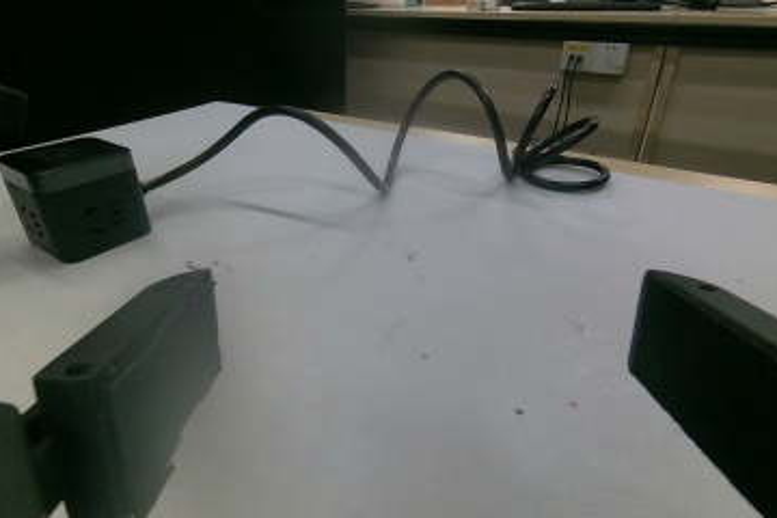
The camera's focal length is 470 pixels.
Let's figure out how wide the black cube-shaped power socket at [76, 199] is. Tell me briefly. 6.9 cm, roughly.
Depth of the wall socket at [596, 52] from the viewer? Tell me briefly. Roughly 130.8 cm.
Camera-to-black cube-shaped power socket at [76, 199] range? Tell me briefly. 26.9 cm or so.
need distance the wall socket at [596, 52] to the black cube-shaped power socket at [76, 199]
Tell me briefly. Around 140.9 cm.
